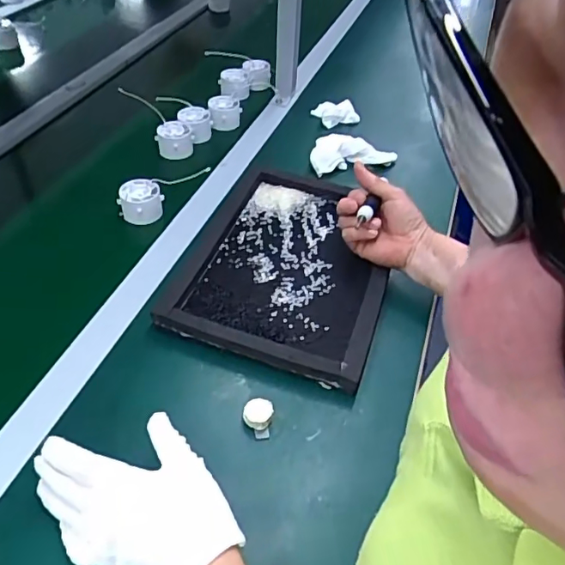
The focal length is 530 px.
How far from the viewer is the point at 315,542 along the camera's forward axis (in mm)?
420

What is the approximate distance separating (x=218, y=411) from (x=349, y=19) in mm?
1215

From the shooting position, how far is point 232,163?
79.3 cm

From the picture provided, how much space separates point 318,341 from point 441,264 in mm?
161

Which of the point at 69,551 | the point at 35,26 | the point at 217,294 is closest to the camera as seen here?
the point at 69,551

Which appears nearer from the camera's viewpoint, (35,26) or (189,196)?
(189,196)

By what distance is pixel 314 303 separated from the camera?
586mm

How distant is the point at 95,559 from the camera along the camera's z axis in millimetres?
376

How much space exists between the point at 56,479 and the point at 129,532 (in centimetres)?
7.1

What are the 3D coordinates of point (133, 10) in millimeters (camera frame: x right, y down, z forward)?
(-402, -733, 1425)

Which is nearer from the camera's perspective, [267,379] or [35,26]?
[267,379]

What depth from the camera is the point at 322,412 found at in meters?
0.498

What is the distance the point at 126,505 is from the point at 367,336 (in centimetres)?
28.1

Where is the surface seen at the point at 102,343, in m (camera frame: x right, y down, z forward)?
(-0.182, 0.062, 0.534)

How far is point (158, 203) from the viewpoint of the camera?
27.11 inches

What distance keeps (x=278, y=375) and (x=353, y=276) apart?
0.159 meters

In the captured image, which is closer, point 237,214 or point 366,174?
point 366,174

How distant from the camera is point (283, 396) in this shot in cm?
50.8

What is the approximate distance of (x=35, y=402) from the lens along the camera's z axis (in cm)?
48.3

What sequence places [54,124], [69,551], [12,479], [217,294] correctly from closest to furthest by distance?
1. [69,551]
2. [12,479]
3. [217,294]
4. [54,124]

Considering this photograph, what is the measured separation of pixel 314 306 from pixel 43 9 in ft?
3.871

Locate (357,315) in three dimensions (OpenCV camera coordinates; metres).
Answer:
(0.081, 0.035, 0.567)

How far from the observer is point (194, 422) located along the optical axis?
1.598 ft
